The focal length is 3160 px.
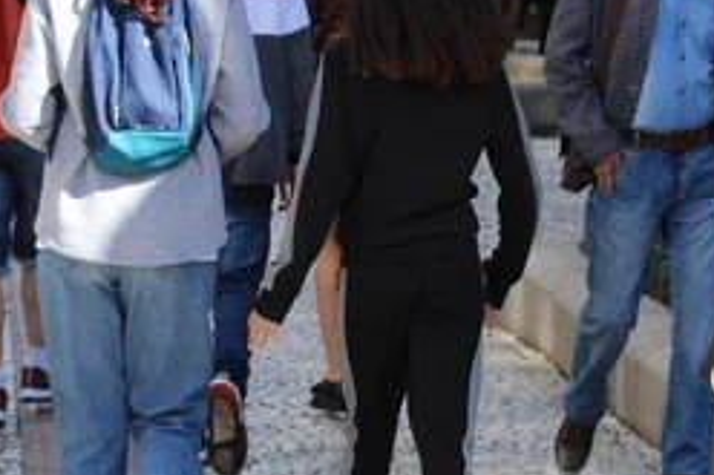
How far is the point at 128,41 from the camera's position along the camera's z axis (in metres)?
6.15

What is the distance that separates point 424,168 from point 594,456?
8.50 feet

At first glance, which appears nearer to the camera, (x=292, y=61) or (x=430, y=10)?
(x=430, y=10)

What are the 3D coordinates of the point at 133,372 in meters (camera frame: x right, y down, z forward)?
(-0.44, 0.27, 6.25)

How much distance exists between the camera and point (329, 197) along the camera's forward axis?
6102 millimetres

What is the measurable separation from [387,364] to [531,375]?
3785 mm

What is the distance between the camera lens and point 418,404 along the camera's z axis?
6179 millimetres

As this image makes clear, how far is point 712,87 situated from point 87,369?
6.82 feet

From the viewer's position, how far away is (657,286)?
1013cm

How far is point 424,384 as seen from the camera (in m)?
6.16

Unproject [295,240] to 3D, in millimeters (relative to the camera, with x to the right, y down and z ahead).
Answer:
(-119, 5, 6108)

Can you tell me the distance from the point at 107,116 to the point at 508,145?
0.79 meters

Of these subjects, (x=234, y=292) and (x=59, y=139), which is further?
(x=234, y=292)

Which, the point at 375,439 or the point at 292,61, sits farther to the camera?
the point at 292,61

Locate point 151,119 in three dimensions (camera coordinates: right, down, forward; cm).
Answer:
(-40, -23, 612)

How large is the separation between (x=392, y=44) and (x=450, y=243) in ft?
1.36

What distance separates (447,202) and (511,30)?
1.41ft

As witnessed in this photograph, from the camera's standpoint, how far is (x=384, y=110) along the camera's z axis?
6112mm

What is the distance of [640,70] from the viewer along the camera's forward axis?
7606 mm

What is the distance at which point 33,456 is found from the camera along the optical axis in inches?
331

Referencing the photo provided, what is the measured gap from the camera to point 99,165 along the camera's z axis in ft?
20.1
